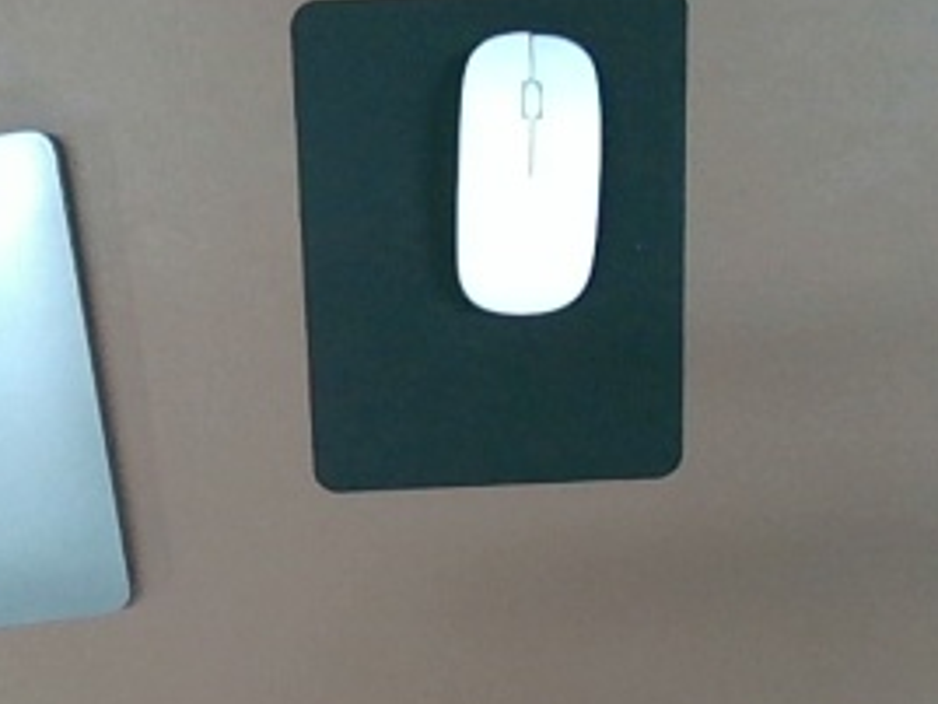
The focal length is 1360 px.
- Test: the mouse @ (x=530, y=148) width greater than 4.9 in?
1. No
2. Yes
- 1. No
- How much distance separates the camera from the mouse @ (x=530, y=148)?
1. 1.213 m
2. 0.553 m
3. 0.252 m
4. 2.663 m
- 2. 0.553 m
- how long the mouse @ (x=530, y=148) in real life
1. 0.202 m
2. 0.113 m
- 2. 0.113 m
